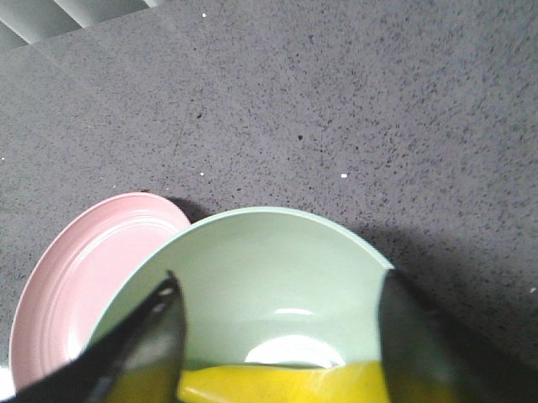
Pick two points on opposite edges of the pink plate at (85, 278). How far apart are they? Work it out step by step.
True span: about 19.0 cm
Edges: (9, 362), (154, 194)
Span in the image = sqrt((154 - 9)^2 + (362 - 194)^2) = 222 px
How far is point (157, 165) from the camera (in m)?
0.431
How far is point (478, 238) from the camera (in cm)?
25.8
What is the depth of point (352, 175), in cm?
31.9
